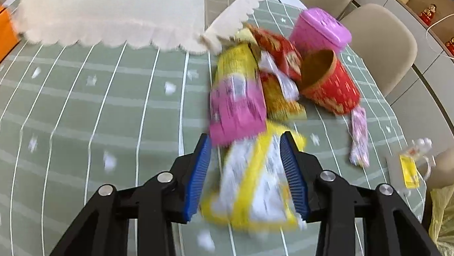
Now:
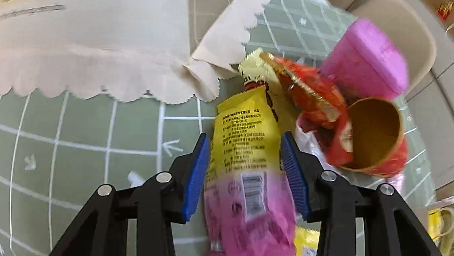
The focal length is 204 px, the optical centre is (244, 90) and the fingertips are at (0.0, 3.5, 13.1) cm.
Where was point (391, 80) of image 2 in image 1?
[330, 36]
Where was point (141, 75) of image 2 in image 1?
[174, 38]
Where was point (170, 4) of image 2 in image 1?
[194, 0]
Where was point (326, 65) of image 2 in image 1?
[290, 36]
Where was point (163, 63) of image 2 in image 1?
[188, 33]
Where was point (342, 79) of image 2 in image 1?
[300, 42]
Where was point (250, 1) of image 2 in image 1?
[244, 5]
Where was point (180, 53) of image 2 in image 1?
[199, 28]
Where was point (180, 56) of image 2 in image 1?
[199, 30]
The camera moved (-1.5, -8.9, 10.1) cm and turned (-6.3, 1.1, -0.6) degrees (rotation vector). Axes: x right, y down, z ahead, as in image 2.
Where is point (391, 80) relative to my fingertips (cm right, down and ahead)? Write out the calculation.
Match in image 1: (330, 36)
Lens distortion: too large to triangulate
Depth ≈ 14.2 cm
Right of the camera ≈ 12.7 cm
Down from the camera ≈ -0.8 cm
From the fingertips = (right, down, depth) - fingertips = (12.7, -0.8, 14.2) - (0.0, 3.5, 13.1) = (12.7, -4.3, 1.1) cm
Is that point where the fingertips would close? no
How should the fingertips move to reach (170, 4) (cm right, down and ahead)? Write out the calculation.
Match in image 1: (194, 0)
Lens distortion: too large to triangulate
Depth ≈ 14.5 cm
Right of the camera ≈ -5.9 cm
Down from the camera ≈ -6.9 cm
From the fingertips = (right, down, depth) - fingertips = (-5.9, -6.9, 14.5) - (0.0, 3.5, 13.1) = (-5.9, -10.4, 1.4) cm
Is that point where the fingertips would close? no
